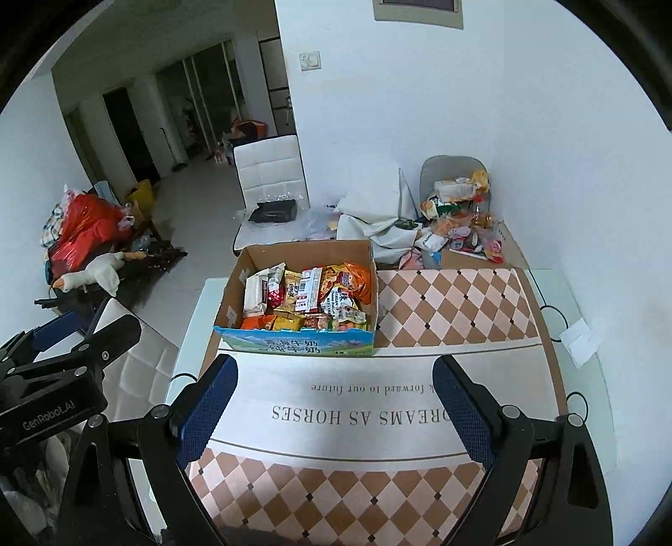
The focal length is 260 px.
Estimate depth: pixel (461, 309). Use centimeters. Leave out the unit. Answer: 64.1
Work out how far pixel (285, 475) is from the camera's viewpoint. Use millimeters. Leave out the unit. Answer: 428
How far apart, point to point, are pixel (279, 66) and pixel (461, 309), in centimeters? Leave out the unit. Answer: 422.0
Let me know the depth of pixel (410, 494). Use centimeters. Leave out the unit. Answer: 37.3
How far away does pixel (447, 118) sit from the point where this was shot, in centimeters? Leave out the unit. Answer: 100.4
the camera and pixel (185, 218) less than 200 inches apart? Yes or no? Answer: Yes
